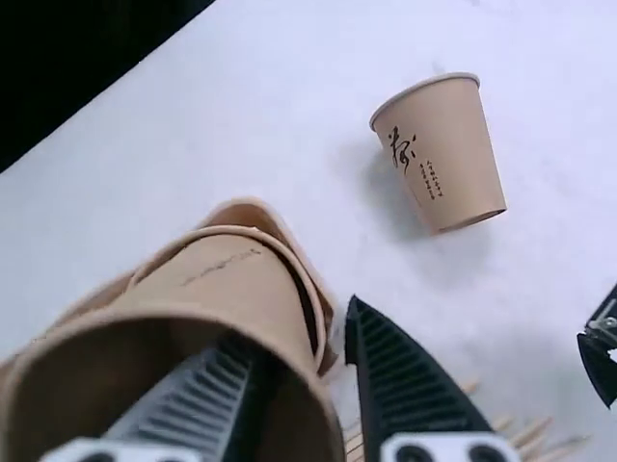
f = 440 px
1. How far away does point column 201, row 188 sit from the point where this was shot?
Estimated at 33.7 centimeters.
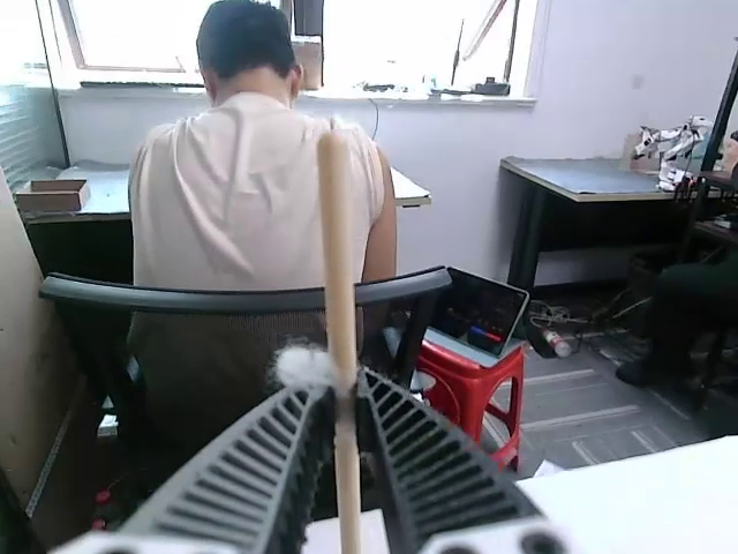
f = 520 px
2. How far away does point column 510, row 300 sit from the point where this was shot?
Estimated at 138.8 centimeters.
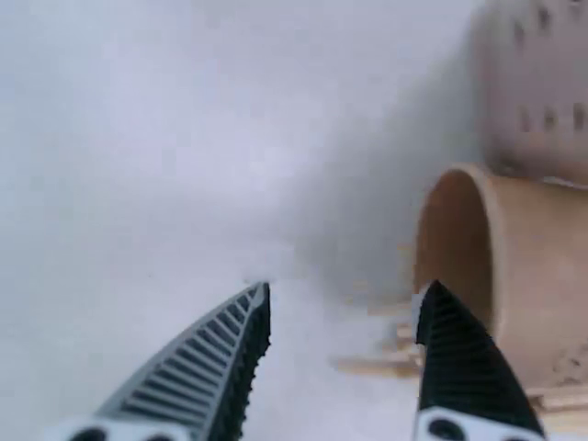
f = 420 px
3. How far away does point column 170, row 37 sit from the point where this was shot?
Estimated at 17.2 centimeters.
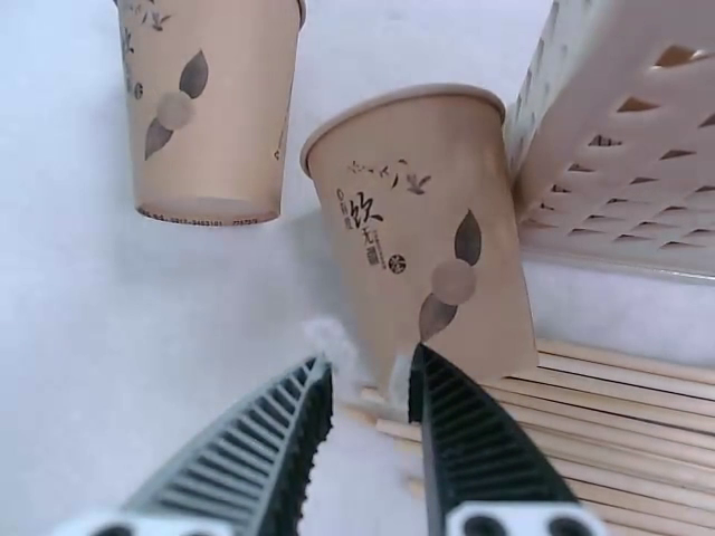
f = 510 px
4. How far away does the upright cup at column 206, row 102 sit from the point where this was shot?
Estimated at 16.1 centimeters.
